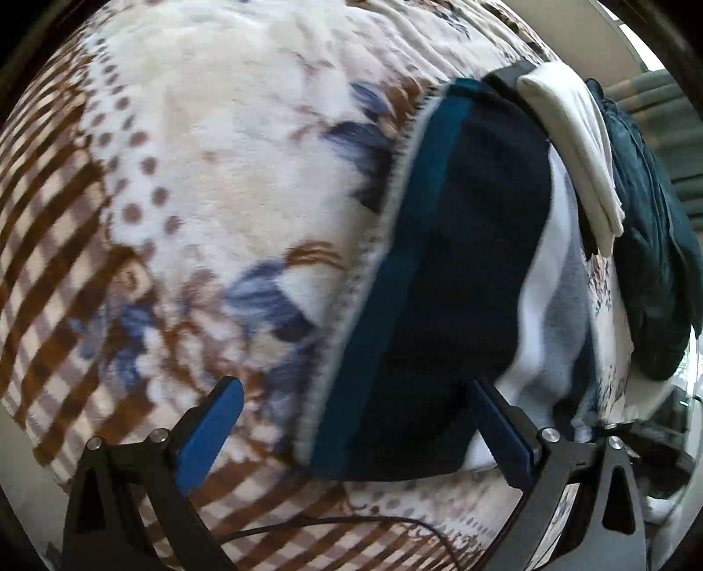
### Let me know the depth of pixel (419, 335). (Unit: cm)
11.3

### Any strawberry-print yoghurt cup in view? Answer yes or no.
No

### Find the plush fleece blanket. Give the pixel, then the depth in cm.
(211, 185), 11.3 cm

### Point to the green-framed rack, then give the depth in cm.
Not in this picture

